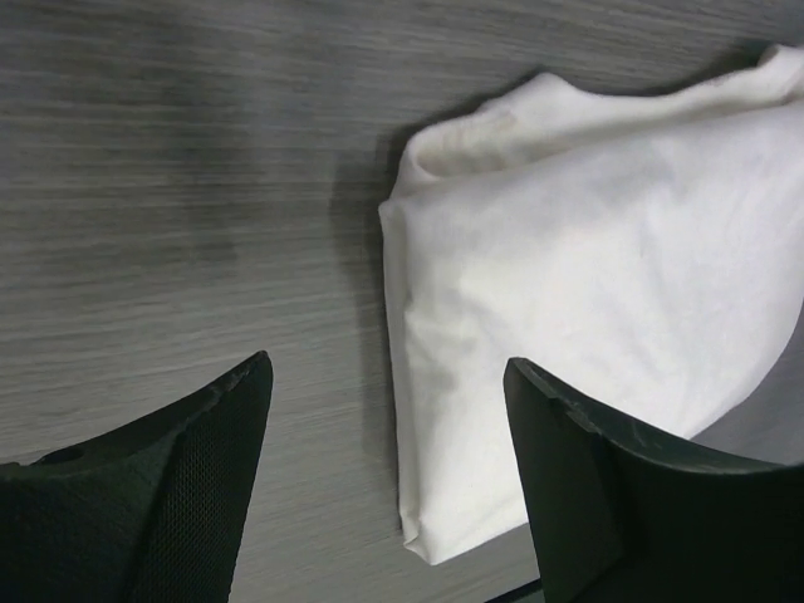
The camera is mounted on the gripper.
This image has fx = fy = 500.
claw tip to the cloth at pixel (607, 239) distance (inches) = 4.3
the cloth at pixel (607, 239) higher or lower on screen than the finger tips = higher
